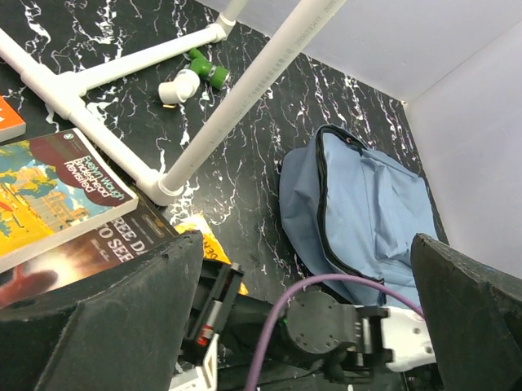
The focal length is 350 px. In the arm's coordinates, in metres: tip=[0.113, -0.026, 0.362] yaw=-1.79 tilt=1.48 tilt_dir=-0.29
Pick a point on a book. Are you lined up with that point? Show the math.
Book: at (49, 193)
Spot straight below the gripper: (109, 352)
Offset right in the image ≈ -0.111 m
Offset up in the image ≈ 0.149 m
Image right, in the arm's axes = (cos(yaw), sin(yaw)) = (cos(-1.79), sin(-1.79)) = (-0.217, -0.976)
Image up, in the arm's axes = (-sin(yaw), cos(yaw)) = (0.976, -0.217)
Move = offset right · image right + offset up · image up = -0.111 · (-0.217, -0.976) + 0.149 · (0.976, -0.217) = (0.170, 0.076) m
New position = tip + move = (0.113, -0.026) + (0.170, 0.076) = (0.283, 0.050) m
Length of the move = √(0.170² + 0.076²) = 0.186 m
Lined up (within 0.02 m)? 0.186 ≥ 0.02, so no
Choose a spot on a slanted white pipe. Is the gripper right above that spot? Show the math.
Slanted white pipe: at (253, 89)
Spot straight below the gripper: (109, 352)
Offset right in the image ≈ 0.011 m
Offset up in the image ≈ 0.195 m
Image right, in the arm's axes = (cos(yaw), sin(yaw)) = (cos(-1.79), sin(-1.79)) = (-0.217, -0.976)
Image up, in the arm's axes = (-sin(yaw), cos(yaw)) = (0.976, -0.217)
Move = offset right · image right + offset up · image up = 0.011 · (-0.217, -0.976) + 0.195 · (0.976, -0.217) = (0.188, -0.053) m
New position = tip + move = (0.113, -0.026) + (0.188, -0.053) = (0.301, -0.079) m
Length of the move = √(0.188² + (-0.053)²) = 0.195 m
Lined up (within 0.02 m)? 0.195 ≥ 0.02, so no
